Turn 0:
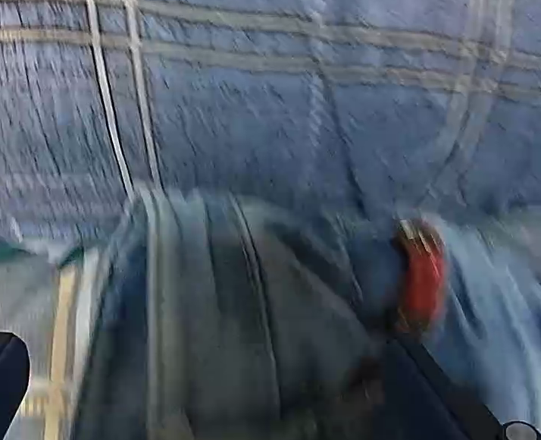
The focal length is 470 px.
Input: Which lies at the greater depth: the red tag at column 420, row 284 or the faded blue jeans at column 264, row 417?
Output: the red tag
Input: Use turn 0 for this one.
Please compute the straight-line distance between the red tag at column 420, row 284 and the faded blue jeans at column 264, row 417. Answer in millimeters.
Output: 78 mm
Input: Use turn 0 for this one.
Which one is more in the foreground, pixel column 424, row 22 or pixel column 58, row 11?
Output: pixel column 58, row 11
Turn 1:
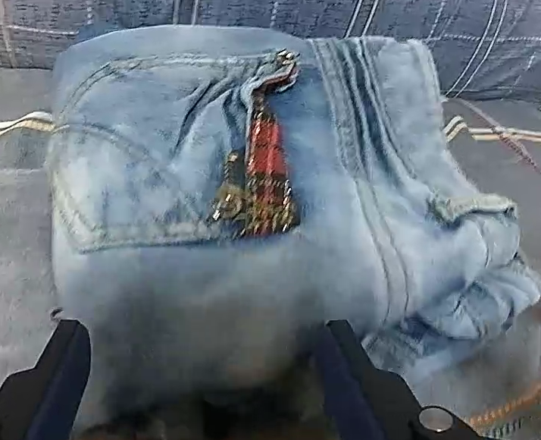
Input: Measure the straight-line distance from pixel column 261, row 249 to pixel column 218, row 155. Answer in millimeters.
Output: 47 mm
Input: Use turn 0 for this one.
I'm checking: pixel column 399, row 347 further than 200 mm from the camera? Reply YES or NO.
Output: NO
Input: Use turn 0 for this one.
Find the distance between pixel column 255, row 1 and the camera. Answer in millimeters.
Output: 164 mm
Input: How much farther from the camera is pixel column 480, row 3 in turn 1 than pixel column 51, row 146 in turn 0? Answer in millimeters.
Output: 191 mm
